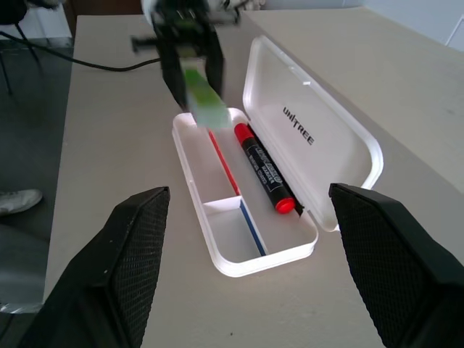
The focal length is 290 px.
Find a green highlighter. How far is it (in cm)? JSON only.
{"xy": [210, 112], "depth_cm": 22.2}
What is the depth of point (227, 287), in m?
0.21
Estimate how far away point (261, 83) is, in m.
0.30
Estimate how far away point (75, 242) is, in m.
0.23
